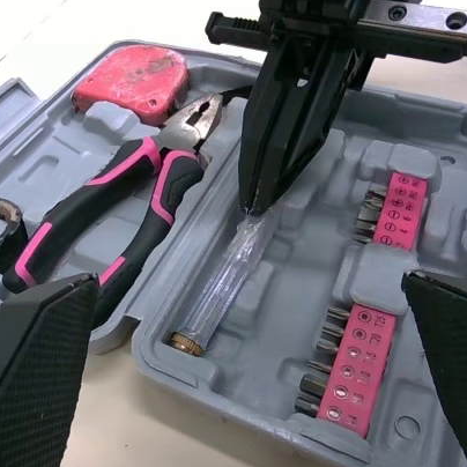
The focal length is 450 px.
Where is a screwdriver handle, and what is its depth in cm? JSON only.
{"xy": [138, 161], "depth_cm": 22.9}
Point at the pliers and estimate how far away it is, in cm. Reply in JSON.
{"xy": [168, 155], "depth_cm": 23.0}
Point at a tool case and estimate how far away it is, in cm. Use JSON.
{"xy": [464, 148], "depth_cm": 24.1}
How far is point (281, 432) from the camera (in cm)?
14.0
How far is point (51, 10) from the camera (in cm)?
40.7
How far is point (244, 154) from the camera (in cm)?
19.0
